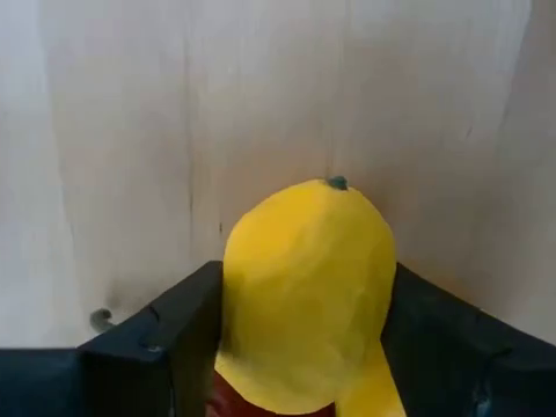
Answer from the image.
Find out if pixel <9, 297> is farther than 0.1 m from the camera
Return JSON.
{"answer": true}
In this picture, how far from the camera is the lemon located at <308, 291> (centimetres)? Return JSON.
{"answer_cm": 8.5}
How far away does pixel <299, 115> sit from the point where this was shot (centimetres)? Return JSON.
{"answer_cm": 11.7}
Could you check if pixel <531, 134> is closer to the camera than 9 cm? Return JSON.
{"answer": false}
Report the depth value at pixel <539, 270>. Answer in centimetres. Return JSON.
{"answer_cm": 13.2}
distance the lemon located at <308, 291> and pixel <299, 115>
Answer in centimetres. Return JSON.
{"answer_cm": 5.7}
